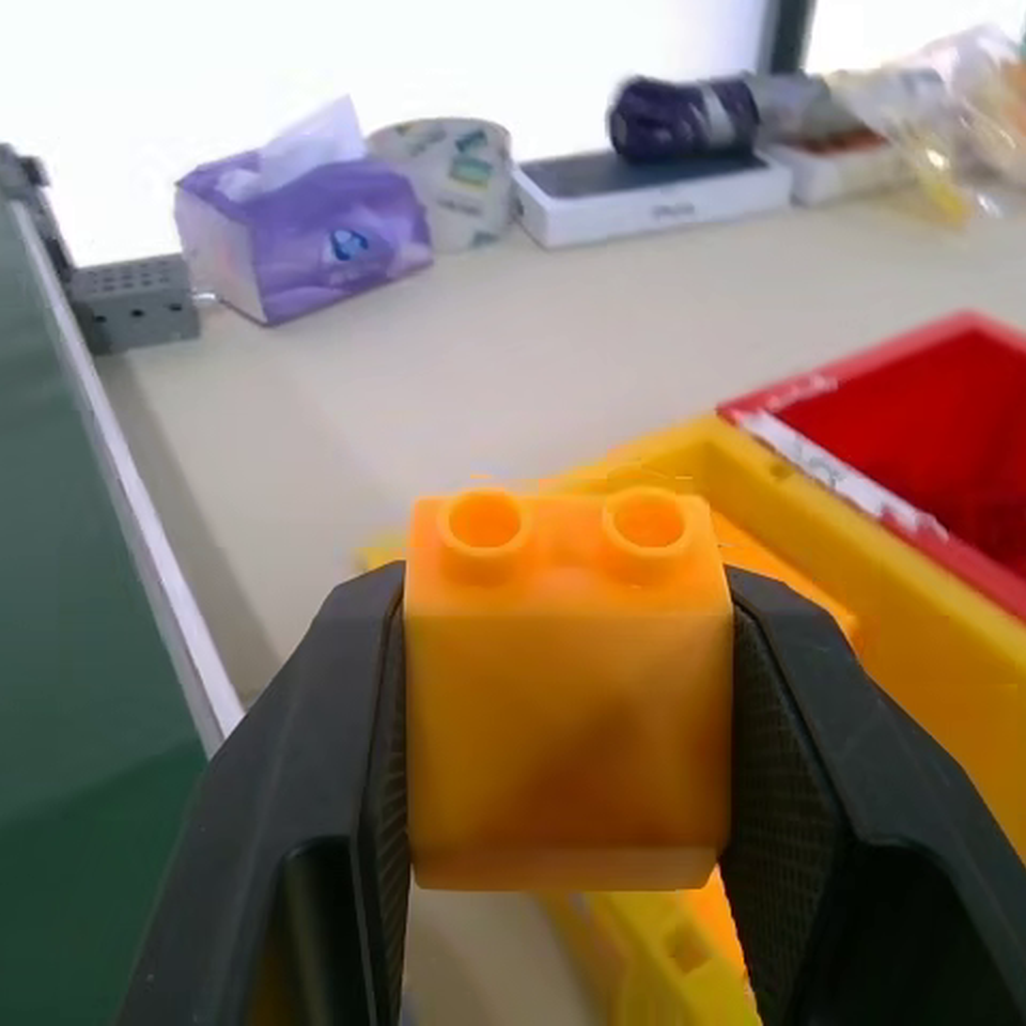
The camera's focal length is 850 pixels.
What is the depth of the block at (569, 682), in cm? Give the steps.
Real span ~ 4.1 cm
Opposite edges: (569, 490), (569, 890)
Span in pixels = 890 - 490 = 400 px
Distance from the camera = focal length * real span / span in pixels = 850 * 4.1 / 400 = 8.7 cm
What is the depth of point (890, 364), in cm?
27.6
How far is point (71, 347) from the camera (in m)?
0.324
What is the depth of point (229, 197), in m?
0.458
